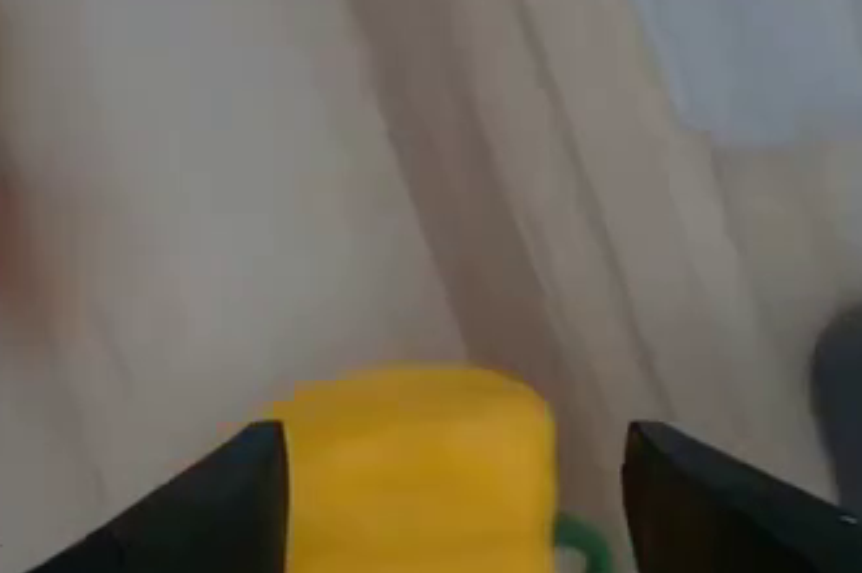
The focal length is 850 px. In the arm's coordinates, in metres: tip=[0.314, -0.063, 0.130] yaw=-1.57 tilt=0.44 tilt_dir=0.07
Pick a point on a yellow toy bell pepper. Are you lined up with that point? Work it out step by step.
Yellow toy bell pepper: pixel (420, 446)
Where the gripper would land: (449, 426)
Error right in the image ≈ -0.006 m
Error up in the image ≈ -0.005 m
Image right, in the arm's axes = (cos(yaw), sin(yaw)) = (cos(-1.57), sin(-1.57)) = (0.001, -1.000)
Image up, in the arm's axes = (-sin(yaw), cos(yaw)) = (1.000, 0.001)
Move = error right × image right + error up × image up = -0.006 × (0.001, -1.000) + (-0.005) × (1.000, 0.001) = (-0.005, 0.006) m
Goal = tip + move = (0.314, -0.063) + (-0.005, 0.006) = (0.309, -0.057) m
Distance to move = √((-0.005)² + 0.006²) = 0.008 m
Lined up (within 0.02 m)? 0.008 < 0.02, so yes
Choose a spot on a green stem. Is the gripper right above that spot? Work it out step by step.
Green stem: pixel (576, 537)
Where the gripper would land: (449, 426)
Error right in the image ≈ 0.039 m
Error up in the image ≈ -0.037 m
Image right, in the arm's axes = (cos(yaw), sin(yaw)) = (cos(-1.57), sin(-1.57)) = (0.001, -1.000)
Image up, in the arm's axes = (-sin(yaw), cos(yaw)) = (1.000, 0.001)
Move = error right × image right + error up × image up = 0.039 × (0.001, -1.000) + (-0.037) × (1.000, 0.001) = (-0.037, -0.039) m
Goal = tip + move = (0.314, -0.063) + (-0.037, -0.039) = (0.277, -0.102) m
Distance to move = √((-0.037)² + (-0.039)²) = 0.054 m
Lined up (within 0.02 m)? 0.054 ≥ 0.02, so no
